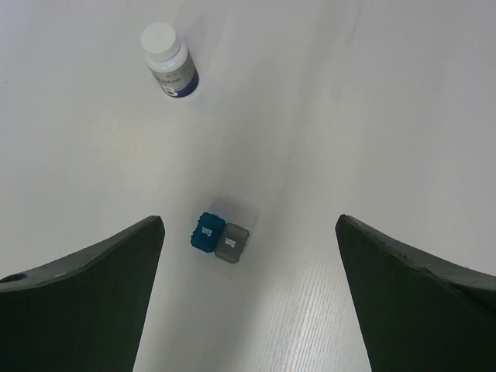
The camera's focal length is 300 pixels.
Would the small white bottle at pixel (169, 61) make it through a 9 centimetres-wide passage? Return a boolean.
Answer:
true
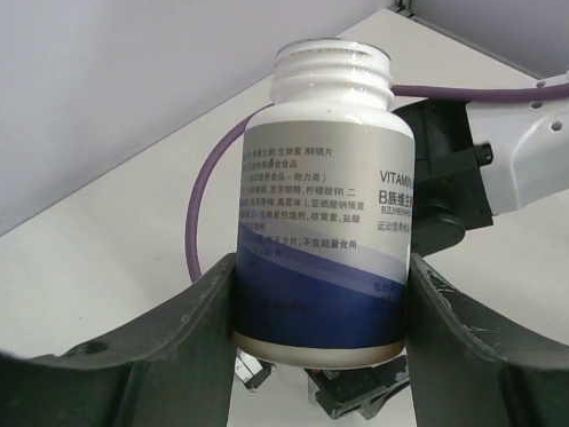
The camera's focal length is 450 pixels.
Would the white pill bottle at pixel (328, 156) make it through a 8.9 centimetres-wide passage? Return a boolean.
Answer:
true
